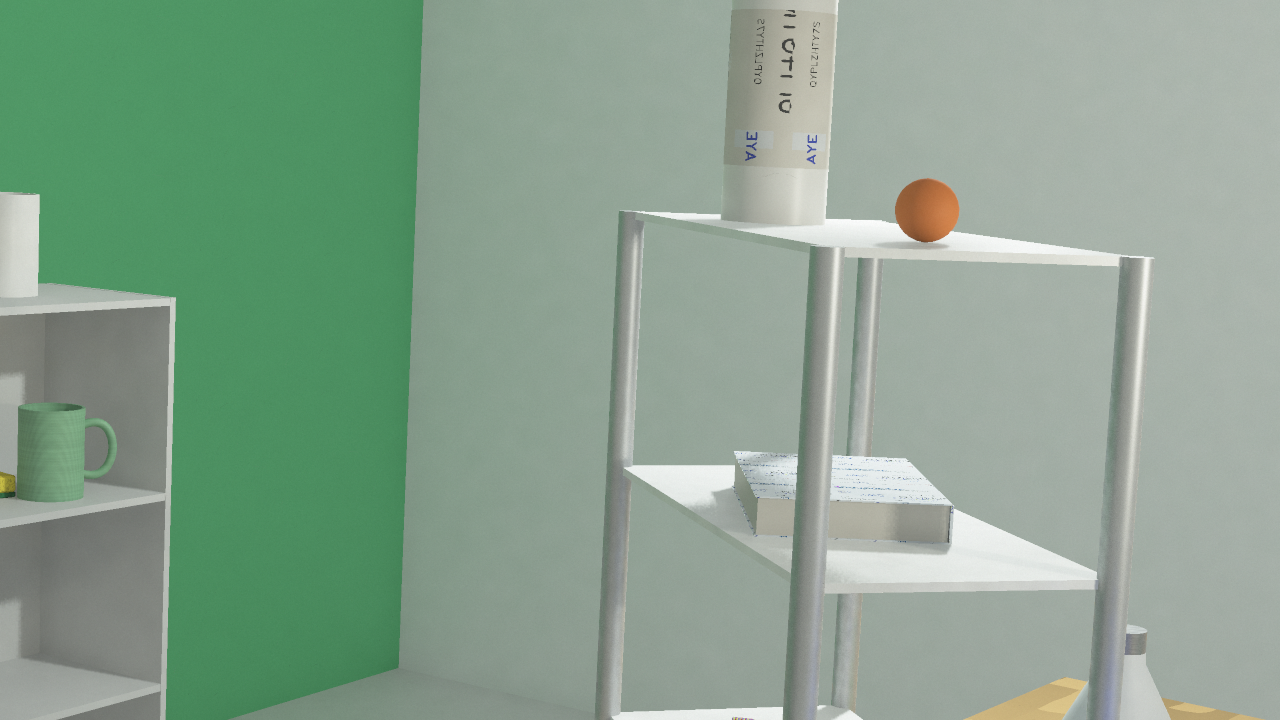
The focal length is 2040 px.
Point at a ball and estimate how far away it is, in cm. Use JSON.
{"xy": [927, 210], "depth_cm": 125.3}
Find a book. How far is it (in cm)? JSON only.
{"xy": [856, 499], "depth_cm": 132.3}
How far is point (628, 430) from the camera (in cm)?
156.7
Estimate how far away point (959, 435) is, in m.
4.304
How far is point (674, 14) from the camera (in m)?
4.611
